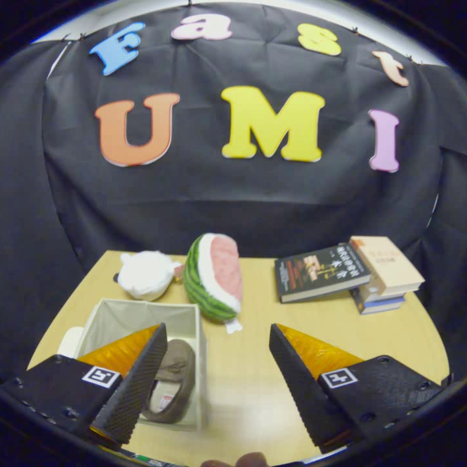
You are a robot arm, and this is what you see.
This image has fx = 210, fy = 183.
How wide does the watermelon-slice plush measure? around 13.6 cm
